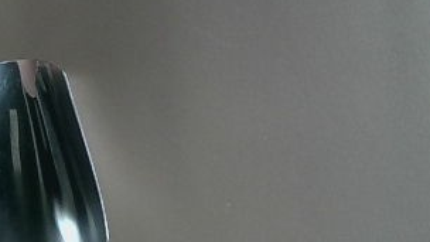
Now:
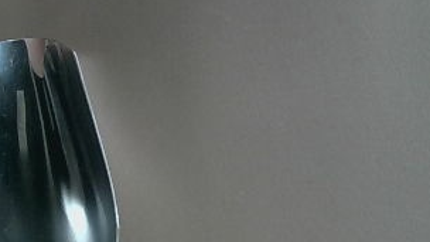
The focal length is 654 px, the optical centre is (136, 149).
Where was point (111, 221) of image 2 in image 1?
[101, 234]
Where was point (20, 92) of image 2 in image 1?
[13, 111]
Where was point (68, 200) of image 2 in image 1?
[60, 215]
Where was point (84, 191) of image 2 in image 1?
[75, 206]
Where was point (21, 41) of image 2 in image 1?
[14, 63]
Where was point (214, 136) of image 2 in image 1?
[200, 151]
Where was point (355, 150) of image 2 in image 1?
[336, 162]
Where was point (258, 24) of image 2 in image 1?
[240, 43]
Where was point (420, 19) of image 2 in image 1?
[395, 35]
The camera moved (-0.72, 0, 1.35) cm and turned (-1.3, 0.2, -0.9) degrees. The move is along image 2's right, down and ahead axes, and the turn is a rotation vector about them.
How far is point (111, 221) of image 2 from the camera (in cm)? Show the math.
Match in image 1: (101, 234)
Lens distortion: small
Corrected for the turn = (101, 234) rotated by (1.3, -0.2, 0.9) degrees = (98, 218)
Parallax in x = 98 - 111 = -13 px
Pixels from centre = 98 - 136 = -38 px
Depth = (focal length * move right - pixels from centre * move ahead) / parallax = (654 * (-0.72) - (-38) * 1.35) / (-13) = (-470.88 - (-51.3)) / (-13) = -419.58 / (-13) = 32.3 cm
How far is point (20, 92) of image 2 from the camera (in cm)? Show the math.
Match in image 1: (13, 111)
Lens distortion: small
Corrected for the turn = (13, 111) rotated by (1.3, -0.2, 0.9) degrees = (11, 94)
Parallax in x = 11 - 20 = -9 px, too small to triangulate
Depth by eye ~ 33.1 cm
